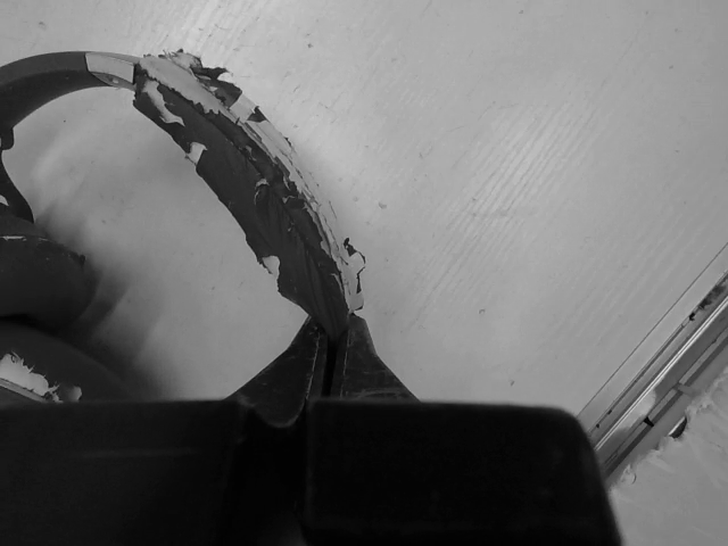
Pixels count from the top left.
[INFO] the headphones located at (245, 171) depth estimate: 10.9 centimetres
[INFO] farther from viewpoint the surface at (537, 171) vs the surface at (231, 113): The surface at (537, 171)
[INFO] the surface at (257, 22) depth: 18.2 centimetres
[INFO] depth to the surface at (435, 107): 18.7 centimetres
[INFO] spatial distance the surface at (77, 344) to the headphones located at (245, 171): 15.5 centimetres
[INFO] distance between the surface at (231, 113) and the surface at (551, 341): 16.9 centimetres
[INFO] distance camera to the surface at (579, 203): 19.3 centimetres
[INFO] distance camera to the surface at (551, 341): 20.5 centimetres
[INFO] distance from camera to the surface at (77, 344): 20.9 centimetres
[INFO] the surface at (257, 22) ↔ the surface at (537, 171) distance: 13.3 centimetres
